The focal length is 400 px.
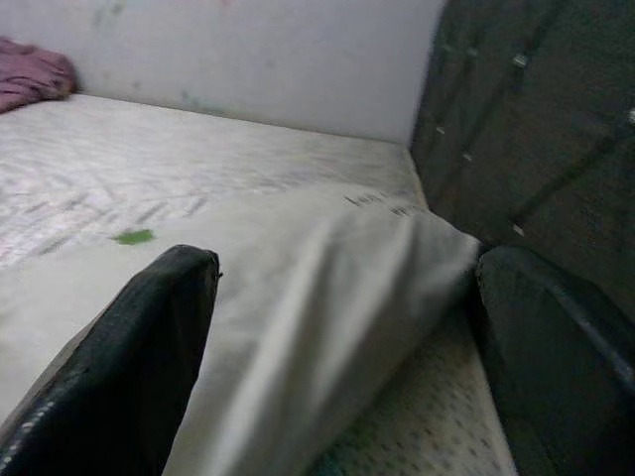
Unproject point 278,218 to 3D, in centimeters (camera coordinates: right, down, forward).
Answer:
(-4.5, -1.7, 45.4)

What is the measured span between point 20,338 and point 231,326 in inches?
6.87

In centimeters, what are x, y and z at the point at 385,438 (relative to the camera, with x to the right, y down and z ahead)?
(6.7, 20.5, 40.5)

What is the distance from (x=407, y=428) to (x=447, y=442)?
42 millimetres

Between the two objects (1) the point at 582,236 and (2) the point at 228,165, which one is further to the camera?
(2) the point at 228,165

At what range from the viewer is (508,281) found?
91mm

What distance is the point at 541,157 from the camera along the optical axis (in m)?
0.465

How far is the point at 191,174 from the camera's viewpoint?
961mm

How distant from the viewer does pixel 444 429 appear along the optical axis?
42.5 cm

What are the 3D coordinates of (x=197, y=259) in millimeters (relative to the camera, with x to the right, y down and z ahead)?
(-27, 6, 91)

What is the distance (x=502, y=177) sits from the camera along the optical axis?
562mm

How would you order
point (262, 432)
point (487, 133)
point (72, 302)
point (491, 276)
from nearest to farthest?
point (491, 276) → point (262, 432) → point (72, 302) → point (487, 133)

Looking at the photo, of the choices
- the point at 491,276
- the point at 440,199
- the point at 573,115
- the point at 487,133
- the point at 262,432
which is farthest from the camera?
the point at 440,199

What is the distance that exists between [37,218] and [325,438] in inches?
25.94

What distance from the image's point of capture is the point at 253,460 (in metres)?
0.244

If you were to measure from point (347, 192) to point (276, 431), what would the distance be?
358 millimetres

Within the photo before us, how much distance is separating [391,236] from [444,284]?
8.6cm

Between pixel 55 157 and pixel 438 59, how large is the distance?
40.17 inches

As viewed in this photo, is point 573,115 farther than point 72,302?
Yes

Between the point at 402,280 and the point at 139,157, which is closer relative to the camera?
the point at 402,280

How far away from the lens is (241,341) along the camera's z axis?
0.984 feet

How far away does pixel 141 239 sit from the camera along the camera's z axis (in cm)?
42.6

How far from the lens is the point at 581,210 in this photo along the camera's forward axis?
37.3 cm
